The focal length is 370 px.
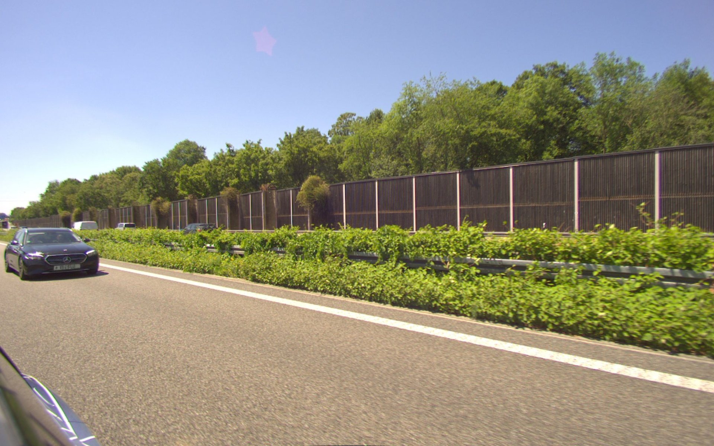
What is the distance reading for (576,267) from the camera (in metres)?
6.01

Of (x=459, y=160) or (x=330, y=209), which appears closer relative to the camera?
(x=459, y=160)

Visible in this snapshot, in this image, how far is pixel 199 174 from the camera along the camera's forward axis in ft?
200

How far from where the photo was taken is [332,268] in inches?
330

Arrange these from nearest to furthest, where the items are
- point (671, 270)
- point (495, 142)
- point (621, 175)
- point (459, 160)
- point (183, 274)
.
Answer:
point (671, 270), point (183, 274), point (621, 175), point (495, 142), point (459, 160)

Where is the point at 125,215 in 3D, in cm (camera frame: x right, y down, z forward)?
(-4774, -125, 7848)

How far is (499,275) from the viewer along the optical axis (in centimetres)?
701

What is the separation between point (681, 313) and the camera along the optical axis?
456 centimetres

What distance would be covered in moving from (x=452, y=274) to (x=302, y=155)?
1434 inches

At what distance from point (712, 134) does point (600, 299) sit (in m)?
33.8

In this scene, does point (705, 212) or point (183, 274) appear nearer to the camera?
point (183, 274)

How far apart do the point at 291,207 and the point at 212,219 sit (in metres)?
18.2

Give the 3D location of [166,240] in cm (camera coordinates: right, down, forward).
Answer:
(-803, 79, 1610)

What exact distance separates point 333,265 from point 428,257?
2.16 m

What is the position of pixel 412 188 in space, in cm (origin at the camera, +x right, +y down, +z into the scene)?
(518, -277, 3155)

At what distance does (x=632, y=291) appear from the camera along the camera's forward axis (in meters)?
5.25

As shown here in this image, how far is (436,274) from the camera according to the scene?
25.3 feet

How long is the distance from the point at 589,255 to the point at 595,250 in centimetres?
14

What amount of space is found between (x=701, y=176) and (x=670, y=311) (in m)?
21.5

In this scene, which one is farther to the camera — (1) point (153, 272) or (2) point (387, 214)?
(2) point (387, 214)

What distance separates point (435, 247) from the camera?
7810 mm

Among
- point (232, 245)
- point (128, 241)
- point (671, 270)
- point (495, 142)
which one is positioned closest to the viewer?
point (671, 270)

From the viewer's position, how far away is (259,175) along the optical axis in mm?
47434
